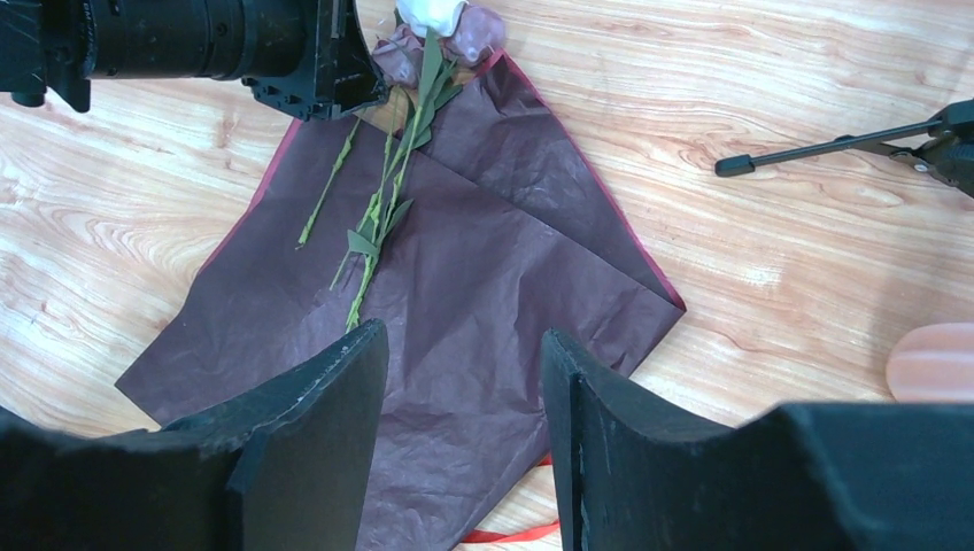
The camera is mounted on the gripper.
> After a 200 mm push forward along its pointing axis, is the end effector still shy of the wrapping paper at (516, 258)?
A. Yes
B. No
B
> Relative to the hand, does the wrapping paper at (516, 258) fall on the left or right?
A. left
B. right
B
